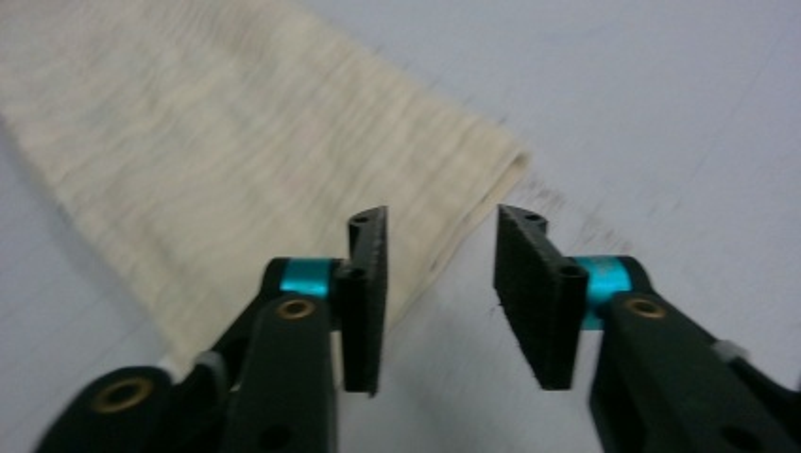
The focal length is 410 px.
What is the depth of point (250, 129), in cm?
18.6
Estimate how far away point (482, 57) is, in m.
0.21
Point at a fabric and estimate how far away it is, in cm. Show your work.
Location: (216, 127)
Edges: (42, 183), (512, 183)
Size in the image = 512 − 42 = 470 px
Actual size ≈ 19.9 cm
Distance from the camera = focal length × actual size ÷ size in the image = 410 × 19.9 ÷ 470 = 17.4 cm
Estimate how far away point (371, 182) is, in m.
0.17
